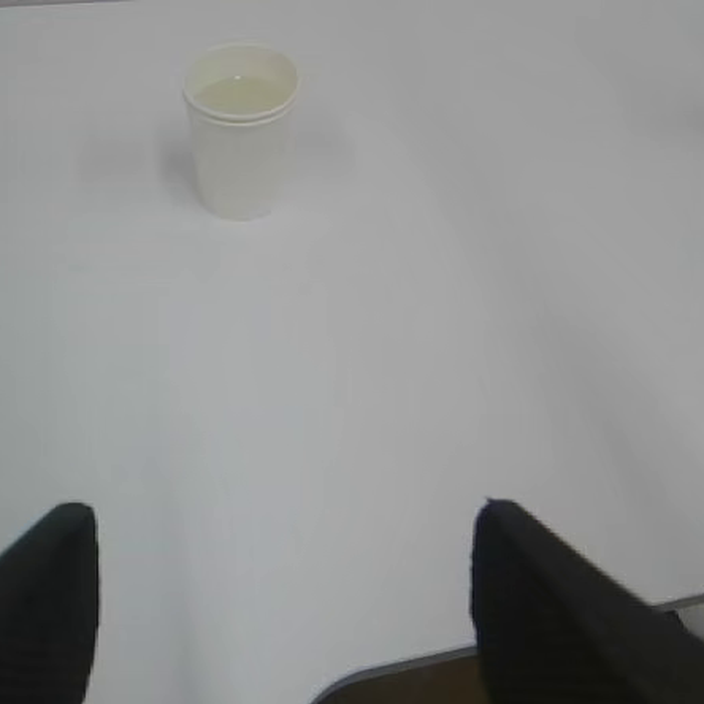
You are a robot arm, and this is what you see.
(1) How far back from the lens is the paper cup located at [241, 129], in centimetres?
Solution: 43.9 centimetres, roughly.
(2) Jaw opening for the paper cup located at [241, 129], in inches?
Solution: Approximately 2.2 inches.
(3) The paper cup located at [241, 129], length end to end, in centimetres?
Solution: I'd say 10.5 centimetres.
